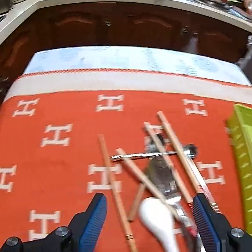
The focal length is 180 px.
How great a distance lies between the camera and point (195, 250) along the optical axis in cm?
18.4

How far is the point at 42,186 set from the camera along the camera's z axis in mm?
237

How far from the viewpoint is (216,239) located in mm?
63

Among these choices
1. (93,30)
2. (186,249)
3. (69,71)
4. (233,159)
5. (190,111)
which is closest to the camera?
(186,249)

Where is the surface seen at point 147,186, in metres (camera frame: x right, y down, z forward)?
(0.029, 0.082, 0.236)

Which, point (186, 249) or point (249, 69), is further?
point (249, 69)

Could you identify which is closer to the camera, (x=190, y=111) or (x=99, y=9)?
(x=190, y=111)

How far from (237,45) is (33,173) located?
1.08 m

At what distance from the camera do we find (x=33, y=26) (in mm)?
633

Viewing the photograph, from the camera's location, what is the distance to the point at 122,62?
0.44 m

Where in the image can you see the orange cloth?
(55, 176)

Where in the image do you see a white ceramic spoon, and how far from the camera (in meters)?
(166,225), 0.201 meters

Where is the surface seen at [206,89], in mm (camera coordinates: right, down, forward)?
(194, -95, 404)

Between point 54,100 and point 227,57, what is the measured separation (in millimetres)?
965

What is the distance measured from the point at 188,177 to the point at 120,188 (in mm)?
109

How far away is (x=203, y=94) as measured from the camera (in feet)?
1.28

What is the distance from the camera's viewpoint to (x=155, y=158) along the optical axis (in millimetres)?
252

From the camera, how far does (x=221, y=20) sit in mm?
688

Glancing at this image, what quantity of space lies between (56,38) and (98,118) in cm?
67.1
